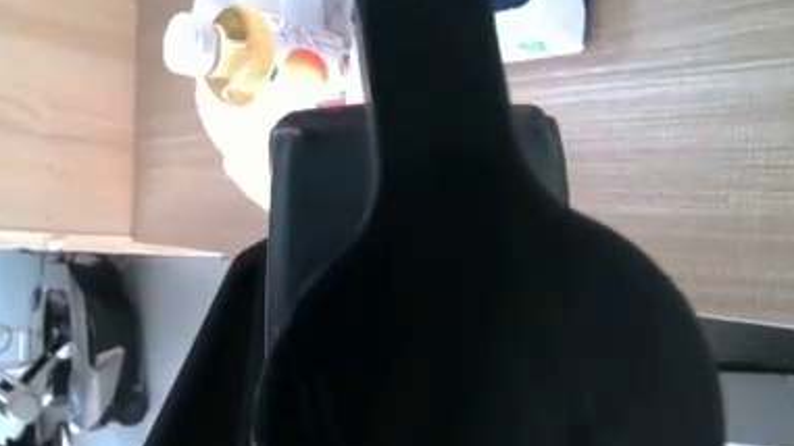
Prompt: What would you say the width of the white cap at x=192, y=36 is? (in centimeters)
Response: About 3.7 cm, judging by the image.

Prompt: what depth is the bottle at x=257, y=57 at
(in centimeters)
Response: 47.5 cm.

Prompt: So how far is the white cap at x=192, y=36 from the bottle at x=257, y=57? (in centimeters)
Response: I'd say 4.6 cm.

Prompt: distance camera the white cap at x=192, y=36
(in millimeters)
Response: The camera is 457 mm from the white cap at x=192, y=36.

